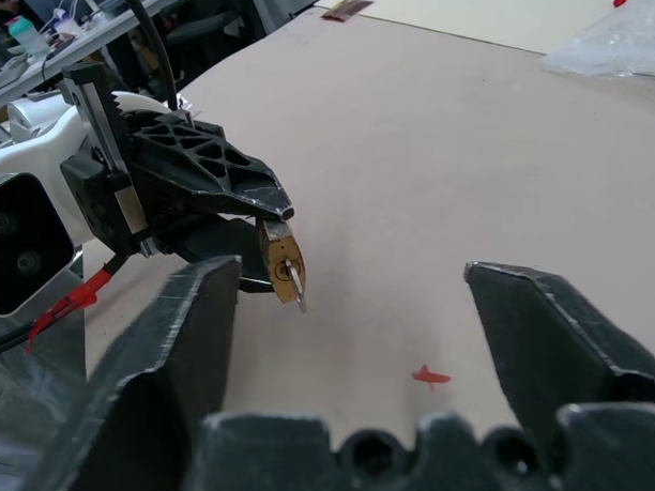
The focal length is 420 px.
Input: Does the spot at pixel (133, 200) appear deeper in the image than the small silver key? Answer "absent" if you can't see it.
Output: yes
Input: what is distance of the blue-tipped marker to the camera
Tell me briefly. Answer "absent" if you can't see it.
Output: absent
